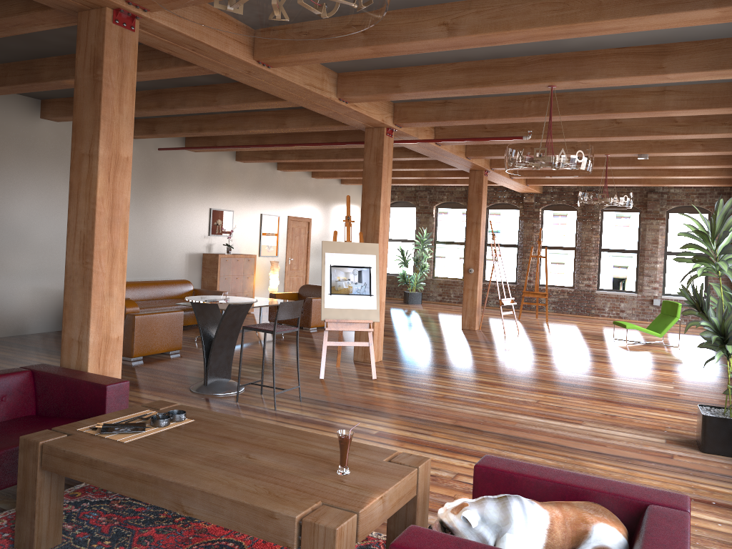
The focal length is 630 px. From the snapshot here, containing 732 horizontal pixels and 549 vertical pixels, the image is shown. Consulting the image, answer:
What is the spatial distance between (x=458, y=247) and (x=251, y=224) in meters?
6.42

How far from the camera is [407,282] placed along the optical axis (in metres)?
18.1

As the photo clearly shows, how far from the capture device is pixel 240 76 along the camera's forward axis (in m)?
6.01

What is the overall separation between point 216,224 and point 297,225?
296 centimetres

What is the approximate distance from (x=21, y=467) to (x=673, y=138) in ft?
26.4

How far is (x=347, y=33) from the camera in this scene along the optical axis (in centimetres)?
232

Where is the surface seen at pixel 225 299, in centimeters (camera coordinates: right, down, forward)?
(-141, 55, 637)

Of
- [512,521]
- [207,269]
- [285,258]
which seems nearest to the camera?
[512,521]

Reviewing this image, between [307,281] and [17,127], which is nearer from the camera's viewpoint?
[17,127]

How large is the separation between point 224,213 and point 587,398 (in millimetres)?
8259

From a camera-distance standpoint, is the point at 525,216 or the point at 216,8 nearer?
the point at 216,8

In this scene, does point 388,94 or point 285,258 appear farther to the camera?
point 285,258

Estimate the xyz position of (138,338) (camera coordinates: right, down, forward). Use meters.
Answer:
(-2.74, 1.12, 7.62)

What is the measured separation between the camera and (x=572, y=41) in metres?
5.48

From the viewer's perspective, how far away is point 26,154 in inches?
354

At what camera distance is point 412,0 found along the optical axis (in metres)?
4.74

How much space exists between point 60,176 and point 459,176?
7.98 meters

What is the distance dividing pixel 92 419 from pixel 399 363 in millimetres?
5405

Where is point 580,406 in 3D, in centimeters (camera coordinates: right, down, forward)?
(220, 165, 650)

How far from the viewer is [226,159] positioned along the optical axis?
12831 mm

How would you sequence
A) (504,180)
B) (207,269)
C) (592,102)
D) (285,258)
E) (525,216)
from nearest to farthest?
(592,102) → (207,269) → (504,180) → (285,258) → (525,216)

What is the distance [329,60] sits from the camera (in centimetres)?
548

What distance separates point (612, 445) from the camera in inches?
205
